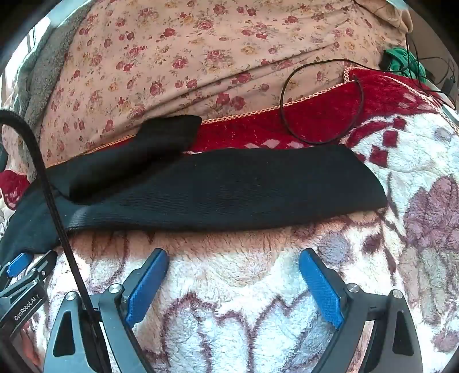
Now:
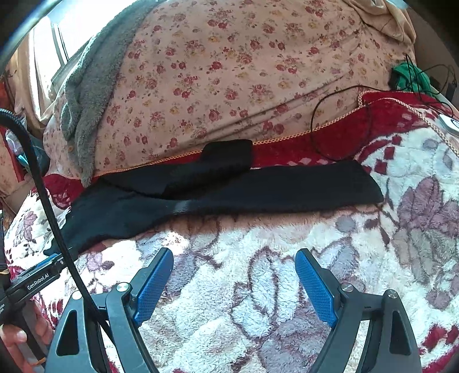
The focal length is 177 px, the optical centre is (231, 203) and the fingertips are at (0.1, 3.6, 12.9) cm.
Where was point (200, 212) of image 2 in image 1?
[102, 225]
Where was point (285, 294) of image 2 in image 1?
out of view
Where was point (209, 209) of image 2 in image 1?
[111, 221]
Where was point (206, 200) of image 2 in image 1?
[109, 206]
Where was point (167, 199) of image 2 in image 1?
[75, 202]
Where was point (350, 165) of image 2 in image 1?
[338, 150]
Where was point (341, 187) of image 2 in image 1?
[328, 184]
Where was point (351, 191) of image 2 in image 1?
[342, 191]
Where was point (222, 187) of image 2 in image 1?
[140, 184]
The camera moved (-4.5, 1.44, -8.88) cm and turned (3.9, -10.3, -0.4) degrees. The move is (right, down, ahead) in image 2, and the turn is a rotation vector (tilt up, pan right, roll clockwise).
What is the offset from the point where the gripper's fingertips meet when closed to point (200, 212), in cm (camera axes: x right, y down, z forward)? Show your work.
In image 1: (102, 225)
Lens distortion: too large to triangulate
Depth by eye ≈ 21.0 cm
Right of the camera = (x - centre x) × depth / focal length = (200 - 231) × 21.0 / 177 = -3.7 cm
Down from the camera = (y - centre y) × depth / focal length = (212 - 203) × 21.0 / 177 = 1.1 cm
From the fingertips = (right, down, depth) - fingertips = (-3.7, 1.1, 21.0) - (0.1, 3.6, 12.9) = (-3.8, -2.5, 8.1) cm
Between the fingers? no
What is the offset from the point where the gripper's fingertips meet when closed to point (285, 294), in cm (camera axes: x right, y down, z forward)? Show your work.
In image 1: out of view, so can't triangulate
Depth by eye ≈ 14.1 cm
Right of the camera ≈ 5.0 cm
Down from the camera ≈ 8.3 cm
From the fingertips = (right, down, depth) - fingertips = (5.0, 8.3, 14.1) - (0.1, 3.6, 12.9) = (4.9, 4.7, 1.2) cm
Between the fingers? no
